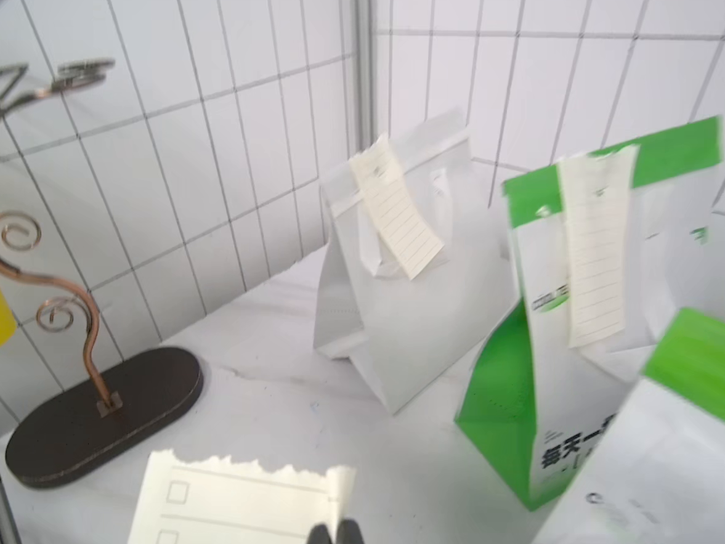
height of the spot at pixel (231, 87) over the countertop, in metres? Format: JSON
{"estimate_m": 0.262}
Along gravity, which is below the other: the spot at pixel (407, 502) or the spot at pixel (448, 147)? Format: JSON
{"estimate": "spot at pixel (407, 502)"}
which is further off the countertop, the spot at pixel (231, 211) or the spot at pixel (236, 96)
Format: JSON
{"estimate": "spot at pixel (236, 96)"}
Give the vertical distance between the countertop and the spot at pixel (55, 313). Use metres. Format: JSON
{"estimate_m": 0.083}
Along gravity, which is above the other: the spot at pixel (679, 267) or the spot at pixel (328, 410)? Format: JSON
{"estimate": "spot at pixel (679, 267)"}
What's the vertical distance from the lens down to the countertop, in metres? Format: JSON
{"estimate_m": 0.374}
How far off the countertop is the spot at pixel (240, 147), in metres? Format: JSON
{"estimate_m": 0.186}
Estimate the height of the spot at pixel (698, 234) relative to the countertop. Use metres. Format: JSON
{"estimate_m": 0.188}
